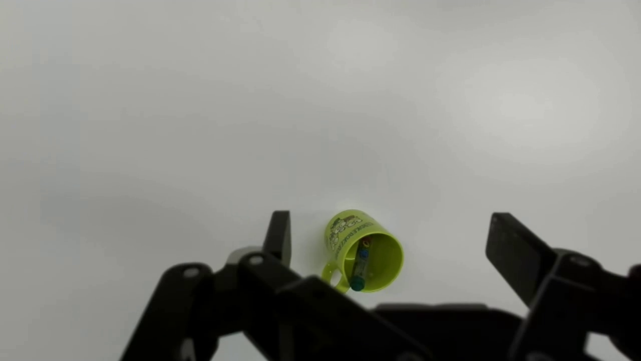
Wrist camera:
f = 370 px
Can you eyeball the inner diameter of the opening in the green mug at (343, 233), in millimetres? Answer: ~79 millimeters
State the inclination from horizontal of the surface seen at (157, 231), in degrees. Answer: ~0°
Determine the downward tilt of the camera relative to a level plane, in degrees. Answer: ~71°
